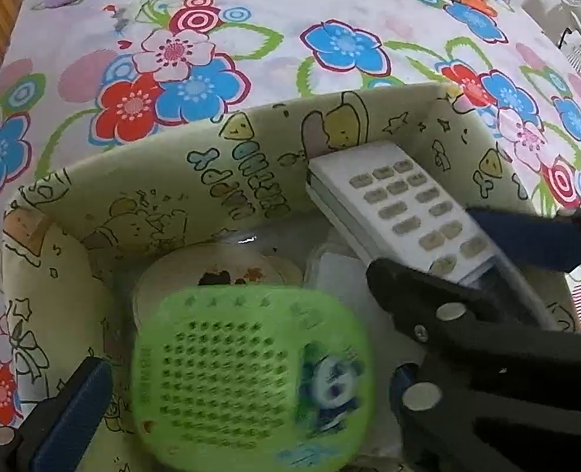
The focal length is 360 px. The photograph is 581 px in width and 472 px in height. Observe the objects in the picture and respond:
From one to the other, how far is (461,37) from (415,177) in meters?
0.305

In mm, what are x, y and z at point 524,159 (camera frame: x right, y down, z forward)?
(207, -70, 265)

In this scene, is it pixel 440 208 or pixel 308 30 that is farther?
pixel 308 30

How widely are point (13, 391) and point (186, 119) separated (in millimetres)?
216

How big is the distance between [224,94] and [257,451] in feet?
0.763

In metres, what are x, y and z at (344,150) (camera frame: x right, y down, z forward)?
(0.023, -0.036, 0.151)

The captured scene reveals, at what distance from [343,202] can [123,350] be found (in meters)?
0.125

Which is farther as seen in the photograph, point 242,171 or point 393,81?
point 393,81

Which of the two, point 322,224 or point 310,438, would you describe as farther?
point 322,224

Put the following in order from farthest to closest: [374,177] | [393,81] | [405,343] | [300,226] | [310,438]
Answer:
[393,81]
[300,226]
[374,177]
[405,343]
[310,438]

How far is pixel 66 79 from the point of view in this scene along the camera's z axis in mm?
246

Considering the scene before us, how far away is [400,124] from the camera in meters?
0.152

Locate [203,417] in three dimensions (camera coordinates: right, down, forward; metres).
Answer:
(-0.026, 0.055, 0.098)

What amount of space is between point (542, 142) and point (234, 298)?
1.085 ft

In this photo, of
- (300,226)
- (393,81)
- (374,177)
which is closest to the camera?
(374,177)

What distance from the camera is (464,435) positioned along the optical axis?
4.6cm

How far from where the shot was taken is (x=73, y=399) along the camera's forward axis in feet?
0.250

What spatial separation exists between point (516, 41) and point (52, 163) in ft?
1.717

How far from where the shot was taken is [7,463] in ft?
0.163

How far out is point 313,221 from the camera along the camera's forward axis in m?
0.207

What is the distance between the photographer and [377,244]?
4.98 inches

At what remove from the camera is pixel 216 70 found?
258 mm

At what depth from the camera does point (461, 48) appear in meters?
0.315
